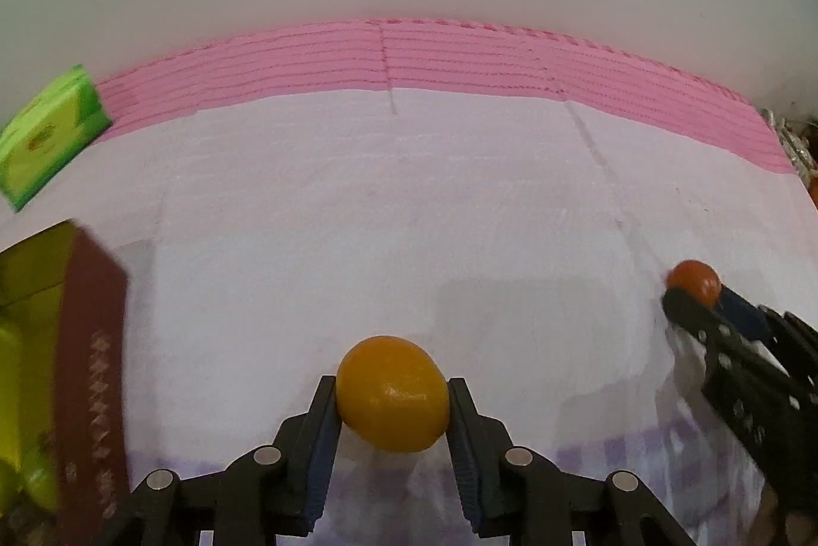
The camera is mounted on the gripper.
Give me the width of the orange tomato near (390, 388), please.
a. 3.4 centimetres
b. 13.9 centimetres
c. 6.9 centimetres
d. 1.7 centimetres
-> a.
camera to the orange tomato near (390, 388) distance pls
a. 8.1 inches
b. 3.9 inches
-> b.
